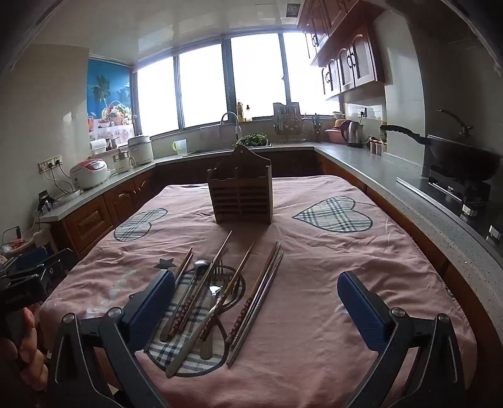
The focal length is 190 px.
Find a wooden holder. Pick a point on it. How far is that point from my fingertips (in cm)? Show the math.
Where the fingertips would meet: pixel (257, 268), depth ≈ 12.9 cm
Wooden holder: pixel (240, 183), depth ≈ 43.5 cm
Forward = object depth - fingertip depth = 43.5 - 12.9 = 30.6 cm
Right of the fingertips ≈ -3.7 cm
Down from the fingertips ≈ -10.9 cm
Total distance = √(forward² + right² + down²) = √(30.6² + (-3.7)² + (-10.9)²) = 32.7 cm
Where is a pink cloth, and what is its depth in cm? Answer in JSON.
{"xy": [304, 354], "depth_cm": 17.1}
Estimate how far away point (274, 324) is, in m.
0.218
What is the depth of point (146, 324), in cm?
6.8
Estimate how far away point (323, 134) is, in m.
1.752
